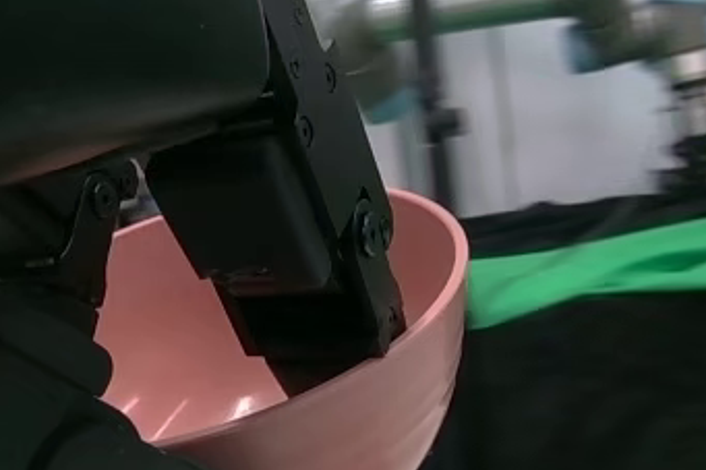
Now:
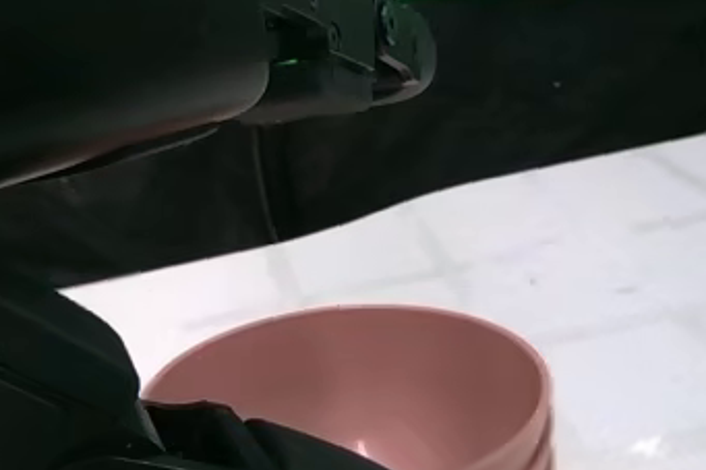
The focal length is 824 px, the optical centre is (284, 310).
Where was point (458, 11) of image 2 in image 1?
[672, 307]
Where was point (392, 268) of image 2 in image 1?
out of view
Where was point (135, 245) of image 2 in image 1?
out of view
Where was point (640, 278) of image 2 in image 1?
out of view
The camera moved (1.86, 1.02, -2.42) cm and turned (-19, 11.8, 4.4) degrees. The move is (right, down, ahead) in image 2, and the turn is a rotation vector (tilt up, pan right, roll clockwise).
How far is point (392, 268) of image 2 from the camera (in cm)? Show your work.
Match in image 1: out of view, so can't triangulate
Depth ≈ 49.0 cm
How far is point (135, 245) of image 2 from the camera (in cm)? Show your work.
Match in image 1: out of view, so can't triangulate
Depth ≈ 78.2 cm
